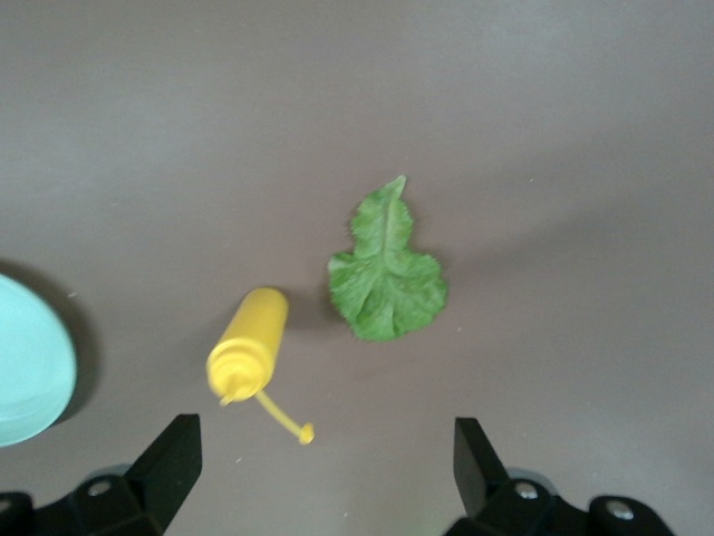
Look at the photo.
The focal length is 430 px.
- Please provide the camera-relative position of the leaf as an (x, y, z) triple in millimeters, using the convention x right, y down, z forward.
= [29, 20, 447]
